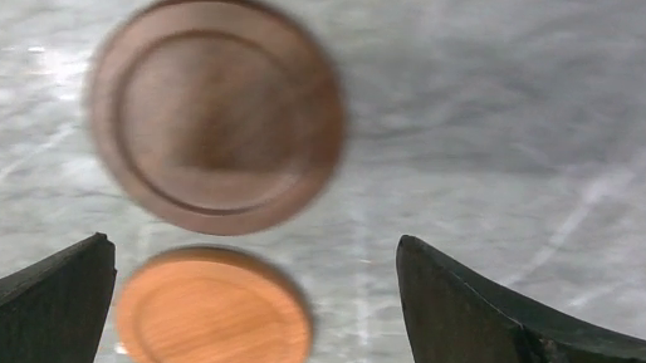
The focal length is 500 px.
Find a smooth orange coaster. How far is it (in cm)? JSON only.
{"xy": [215, 322], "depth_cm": 22.0}
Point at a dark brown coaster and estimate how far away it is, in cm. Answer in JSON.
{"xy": [216, 111], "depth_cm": 17.2}
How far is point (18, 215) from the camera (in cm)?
20.5
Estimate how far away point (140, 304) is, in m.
0.218
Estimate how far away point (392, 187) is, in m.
0.184
